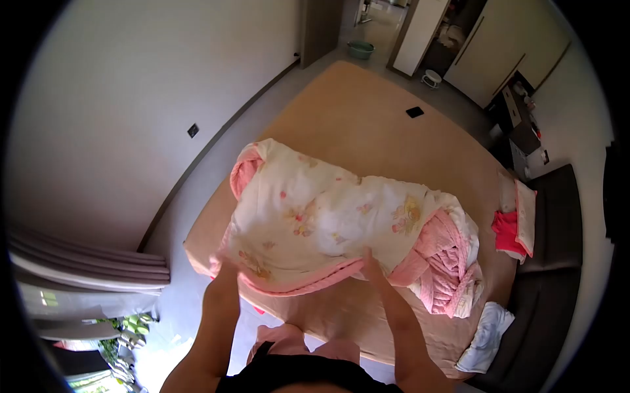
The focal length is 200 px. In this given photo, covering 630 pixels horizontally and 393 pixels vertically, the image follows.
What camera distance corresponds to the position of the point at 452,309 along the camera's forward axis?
72.1cm

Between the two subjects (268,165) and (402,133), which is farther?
(402,133)

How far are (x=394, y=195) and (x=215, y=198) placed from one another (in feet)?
2.85

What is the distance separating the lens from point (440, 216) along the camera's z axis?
0.89 m

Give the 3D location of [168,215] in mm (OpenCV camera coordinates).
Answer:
(-1166, 181, 1346)

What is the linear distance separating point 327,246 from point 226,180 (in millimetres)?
587

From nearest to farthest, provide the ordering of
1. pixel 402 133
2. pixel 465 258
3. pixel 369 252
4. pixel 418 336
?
pixel 418 336 → pixel 369 252 → pixel 465 258 → pixel 402 133

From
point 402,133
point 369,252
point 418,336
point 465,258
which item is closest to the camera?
point 418,336

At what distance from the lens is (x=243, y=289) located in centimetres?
79.7

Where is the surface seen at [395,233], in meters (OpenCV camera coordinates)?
(0.352, 0.166, 0.774)

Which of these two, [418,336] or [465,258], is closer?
[418,336]

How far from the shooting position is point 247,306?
1.21 m

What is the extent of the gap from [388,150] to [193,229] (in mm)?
1152

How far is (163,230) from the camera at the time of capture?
1.32 meters

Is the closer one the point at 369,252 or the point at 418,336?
the point at 418,336

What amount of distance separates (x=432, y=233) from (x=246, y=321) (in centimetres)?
133.0

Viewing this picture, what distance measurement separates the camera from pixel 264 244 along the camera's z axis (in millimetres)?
833

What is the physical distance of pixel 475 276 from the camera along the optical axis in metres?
0.77

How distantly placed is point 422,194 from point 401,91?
1.06m

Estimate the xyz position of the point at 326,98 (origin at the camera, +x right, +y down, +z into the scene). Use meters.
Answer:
(0.098, -0.589, 1.146)

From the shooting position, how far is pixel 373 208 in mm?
851

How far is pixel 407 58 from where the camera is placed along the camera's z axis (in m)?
1.85

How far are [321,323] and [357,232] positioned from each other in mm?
449
